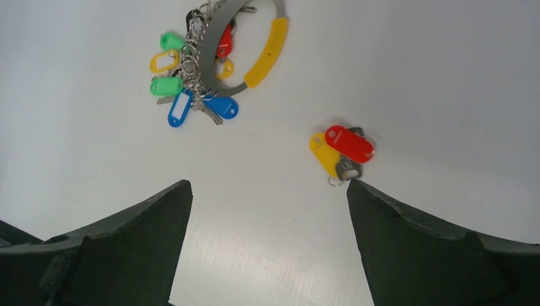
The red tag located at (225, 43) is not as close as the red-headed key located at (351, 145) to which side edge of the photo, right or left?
right
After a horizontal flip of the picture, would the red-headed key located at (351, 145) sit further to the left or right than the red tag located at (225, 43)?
left
